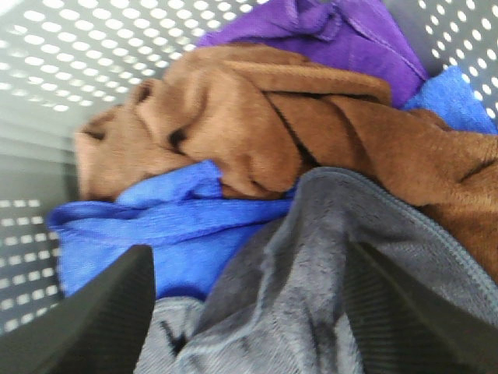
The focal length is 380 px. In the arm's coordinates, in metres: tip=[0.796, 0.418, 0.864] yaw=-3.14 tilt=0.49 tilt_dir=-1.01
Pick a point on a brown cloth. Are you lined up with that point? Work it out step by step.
Brown cloth: at (257, 125)
Where the gripper would land: (261, 259)
Gap right in the picture ≈ -0.012 m
Gap up in the picture ≈ 0.056 m
Picture right, in the arm's axes = (cos(yaw), sin(yaw)) = (cos(-3.14), sin(-3.14)) = (-1.000, -0.002)
Picture up, in the arm's axes = (-sin(yaw), cos(yaw)) = (0.002, -1.000)
Move = gap right · picture right + gap up · picture up = -0.012 · (-1.000, -0.002) + 0.056 · (0.002, -1.000) = (0.012, -0.056) m
Target = tip + move = (0.796, 0.418) + (0.012, -0.056) = (0.808, 0.362) m
Length of the move = √(0.012² + (-0.056)²) = 0.057 m
Lined up (within 0.02 m)? 0.057 ≥ 0.02, so no
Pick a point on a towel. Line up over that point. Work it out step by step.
Towel: at (334, 226)
Where the gripper would land: (261, 259)
Gap right in the picture ≈ 0.024 m
Gap up in the picture ≈ 0.007 m
Picture right, in the arm's axes = (cos(yaw), sin(yaw)) = (cos(-3.14), sin(-3.14)) = (-1.000, -0.002)
Picture up, in the arm's axes = (-sin(yaw), cos(yaw)) = (0.002, -1.000)
Move = gap right · picture right + gap up · picture up = 0.024 · (-1.000, -0.002) + 0.007 · (0.002, -1.000) = (-0.024, -0.007) m
Target = tip + move = (0.796, 0.418) + (-0.024, -0.007) = (0.772, 0.411) m
Length of the move = √((-0.024)² + (-0.007)²) = 0.025 m
Already lined up (within 0.02 m)? 0.025 ≥ 0.02, so no
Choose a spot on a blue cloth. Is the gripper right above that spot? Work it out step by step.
Blue cloth: at (156, 226)
Where the gripper would land: (261, 259)
Gap right in the picture ≈ -0.061 m
Gap up in the picture ≈ 0.006 m
Picture right, in the arm's axes = (cos(yaw), sin(yaw)) = (cos(-3.14), sin(-3.14)) = (-1.000, -0.002)
Picture up, in the arm's axes = (-sin(yaw), cos(yaw)) = (0.002, -1.000)
Move = gap right · picture right + gap up · picture up = -0.061 · (-1.000, -0.002) + 0.006 · (0.002, -1.000) = (0.061, -0.006) m
Target = tip + move = (0.796, 0.418) + (0.061, -0.006) = (0.857, 0.412) m
Length of the move = √(0.061² + (-0.006)²) = 0.061 m
Lined up (within 0.02 m)? 0.061 ≥ 0.02, so no
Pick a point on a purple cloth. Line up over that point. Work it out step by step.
Purple cloth: at (350, 40)
Where the gripper would land: (261, 259)
Gap right in the picture ≈ 0.031 m
Gap up in the picture ≈ 0.114 m
Picture right, in the arm's axes = (cos(yaw), sin(yaw)) = (cos(-3.14), sin(-3.14)) = (-1.000, -0.002)
Picture up, in the arm's axes = (-sin(yaw), cos(yaw)) = (0.002, -1.000)
Move = gap right · picture right + gap up · picture up = 0.031 · (-1.000, -0.002) + 0.114 · (0.002, -1.000) = (-0.031, -0.114) m
Target = tip + move = (0.796, 0.418) + (-0.031, -0.114) = (0.765, 0.304) m
Length of the move = √((-0.031)² + (-0.114)²) = 0.118 m
Already lined up (within 0.02 m)? 0.118 ≥ 0.02, so no
